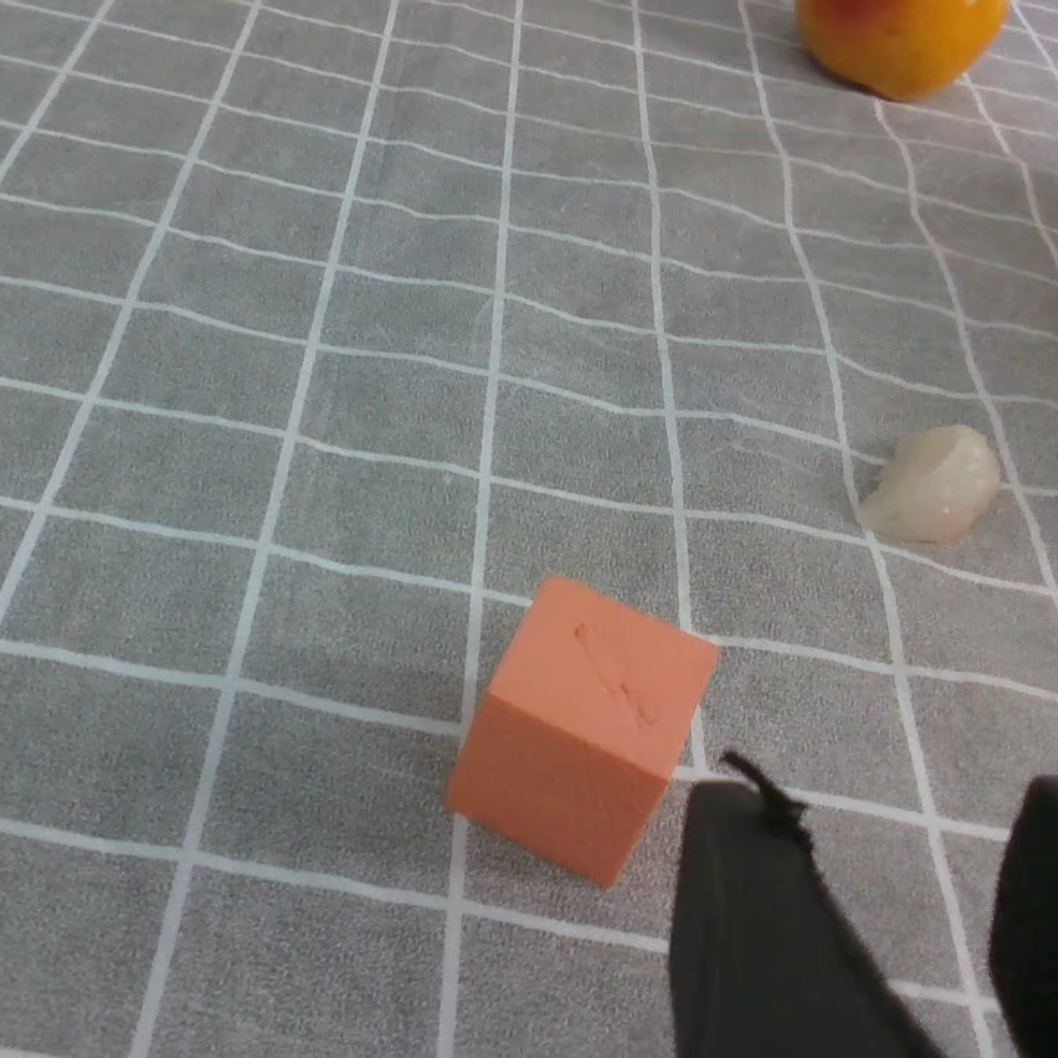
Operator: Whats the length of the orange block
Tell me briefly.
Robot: About 1.8 inches, I think.
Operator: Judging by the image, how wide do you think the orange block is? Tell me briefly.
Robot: The orange block: about 1.3 inches.
